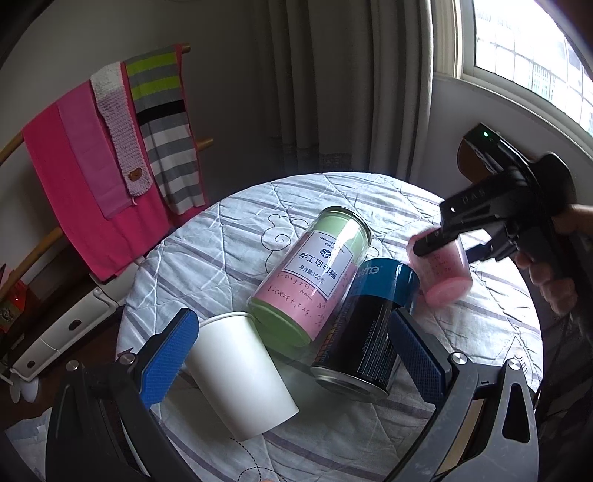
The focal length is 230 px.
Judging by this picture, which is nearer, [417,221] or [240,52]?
[417,221]

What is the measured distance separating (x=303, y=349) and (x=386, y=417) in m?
0.103

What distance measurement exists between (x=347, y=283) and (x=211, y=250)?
0.612 ft

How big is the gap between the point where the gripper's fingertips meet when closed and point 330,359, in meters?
0.053

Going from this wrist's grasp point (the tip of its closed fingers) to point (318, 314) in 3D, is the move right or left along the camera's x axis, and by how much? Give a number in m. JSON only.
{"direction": "right", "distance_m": 0.021}

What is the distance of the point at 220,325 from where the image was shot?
0.150 metres

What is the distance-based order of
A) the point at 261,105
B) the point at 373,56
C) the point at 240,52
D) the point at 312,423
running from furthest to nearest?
1. the point at 261,105
2. the point at 240,52
3. the point at 373,56
4. the point at 312,423

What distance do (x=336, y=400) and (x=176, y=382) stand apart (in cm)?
15.0

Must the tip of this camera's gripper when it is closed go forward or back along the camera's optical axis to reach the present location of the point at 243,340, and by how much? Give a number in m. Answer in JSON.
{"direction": "forward", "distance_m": 0.021}

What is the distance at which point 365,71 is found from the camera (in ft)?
1.984

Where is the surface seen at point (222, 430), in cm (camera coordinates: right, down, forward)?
(-6.0, 16.0, 14.0)

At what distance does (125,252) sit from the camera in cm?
82.5

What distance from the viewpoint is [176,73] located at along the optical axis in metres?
0.626

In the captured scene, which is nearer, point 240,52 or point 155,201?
point 155,201

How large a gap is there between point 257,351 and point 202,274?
14.9 centimetres

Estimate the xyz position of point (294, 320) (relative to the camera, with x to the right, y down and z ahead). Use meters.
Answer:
(0.002, 0.054, 0.158)

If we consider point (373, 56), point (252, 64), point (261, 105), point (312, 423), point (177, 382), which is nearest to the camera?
point (312, 423)

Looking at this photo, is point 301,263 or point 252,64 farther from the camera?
point 252,64

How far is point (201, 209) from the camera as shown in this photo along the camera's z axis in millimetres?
1009

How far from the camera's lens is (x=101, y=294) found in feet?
2.692

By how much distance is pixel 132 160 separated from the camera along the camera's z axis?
2.241ft

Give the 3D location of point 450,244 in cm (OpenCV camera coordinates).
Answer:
(16.2, 0.1, 19.1)

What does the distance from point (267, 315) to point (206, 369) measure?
0.062 m

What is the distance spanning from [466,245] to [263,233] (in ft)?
0.971

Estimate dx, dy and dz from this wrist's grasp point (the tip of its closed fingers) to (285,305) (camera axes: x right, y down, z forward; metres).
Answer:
(-0.004, 0.010, 0.032)

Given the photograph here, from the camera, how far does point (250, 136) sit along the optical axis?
4.279 feet

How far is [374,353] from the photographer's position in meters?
0.133
